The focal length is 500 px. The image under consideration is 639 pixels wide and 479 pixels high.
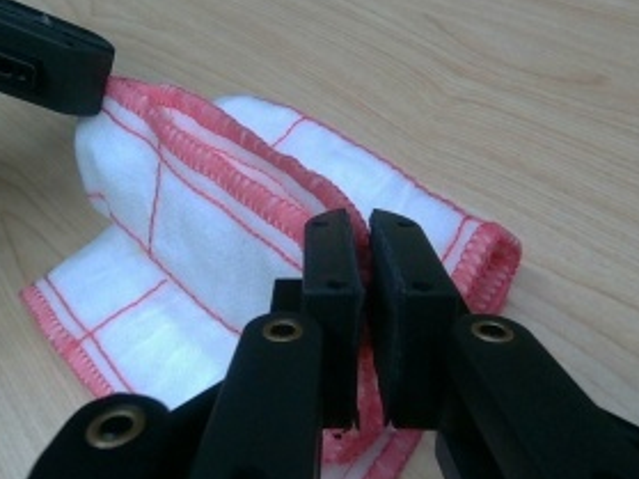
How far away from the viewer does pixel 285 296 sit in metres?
0.09

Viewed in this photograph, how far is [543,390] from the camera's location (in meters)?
0.06

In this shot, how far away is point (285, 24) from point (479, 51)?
0.362 ft

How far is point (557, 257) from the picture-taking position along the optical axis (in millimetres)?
174

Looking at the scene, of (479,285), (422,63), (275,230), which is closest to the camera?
(275,230)

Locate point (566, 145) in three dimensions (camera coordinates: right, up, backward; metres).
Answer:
(0.100, 0.038, -0.202)

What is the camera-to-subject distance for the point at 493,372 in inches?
2.54

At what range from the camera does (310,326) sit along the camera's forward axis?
0.237 feet

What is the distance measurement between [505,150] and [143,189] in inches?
5.61

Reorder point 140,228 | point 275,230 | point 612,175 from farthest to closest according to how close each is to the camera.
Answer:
1. point 612,175
2. point 140,228
3. point 275,230

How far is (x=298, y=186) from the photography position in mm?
128

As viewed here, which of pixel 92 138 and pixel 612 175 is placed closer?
pixel 92 138

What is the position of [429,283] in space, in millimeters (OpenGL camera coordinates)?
(17, -7, -79)

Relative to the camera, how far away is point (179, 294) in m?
0.17

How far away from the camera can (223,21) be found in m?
0.29

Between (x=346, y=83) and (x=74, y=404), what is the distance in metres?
0.18

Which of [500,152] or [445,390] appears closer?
[445,390]

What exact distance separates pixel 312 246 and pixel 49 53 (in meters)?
0.12

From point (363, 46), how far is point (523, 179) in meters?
0.12

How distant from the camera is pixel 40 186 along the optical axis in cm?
23.3

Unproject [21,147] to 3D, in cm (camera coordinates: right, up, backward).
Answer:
(-15.5, 4.8, -25.2)

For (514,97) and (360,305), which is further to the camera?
(514,97)

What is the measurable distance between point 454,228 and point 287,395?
0.10m
